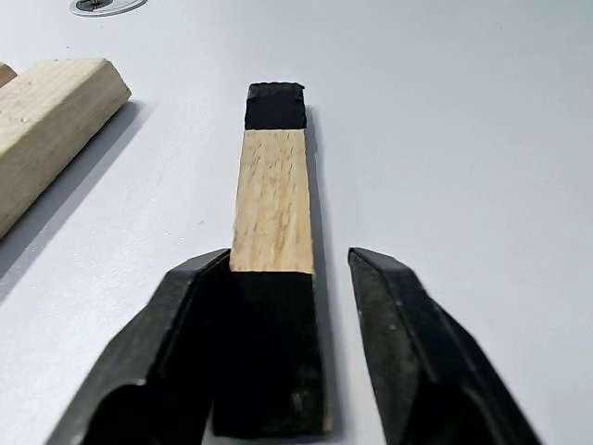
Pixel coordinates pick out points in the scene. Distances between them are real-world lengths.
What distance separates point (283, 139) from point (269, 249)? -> Approximately 5.5 centimeters
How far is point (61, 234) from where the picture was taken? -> Approximately 11.8 centimeters
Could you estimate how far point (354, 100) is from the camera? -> Approximately 16.3 centimeters
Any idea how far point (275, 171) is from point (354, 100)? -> Approximately 8.5 centimeters
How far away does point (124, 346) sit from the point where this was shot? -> Approximately 5.8 centimeters
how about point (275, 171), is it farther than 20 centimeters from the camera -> No
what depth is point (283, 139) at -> Approximately 12.1 centimeters
